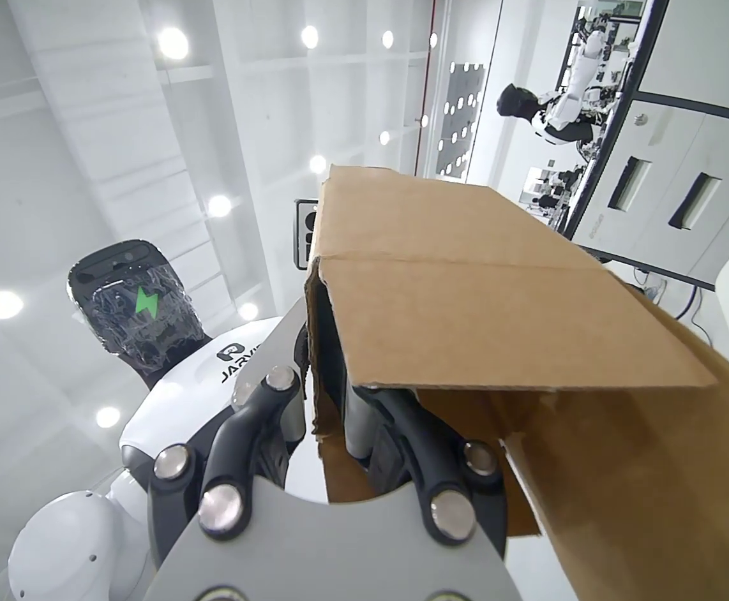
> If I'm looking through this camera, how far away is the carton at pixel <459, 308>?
The camera is 4.1 inches from the carton at pixel <459, 308>.
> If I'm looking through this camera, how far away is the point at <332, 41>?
The camera is 193.4 inches from the point at <332, 41>.
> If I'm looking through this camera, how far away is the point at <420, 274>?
The camera is 4.5 inches from the point at <420, 274>.
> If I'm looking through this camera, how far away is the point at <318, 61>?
The camera is 188.6 inches from the point at <318, 61>.
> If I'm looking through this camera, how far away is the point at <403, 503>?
The camera is 2.8 inches from the point at <403, 503>.
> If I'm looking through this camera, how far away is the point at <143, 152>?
The camera is 132.6 inches from the point at <143, 152>.
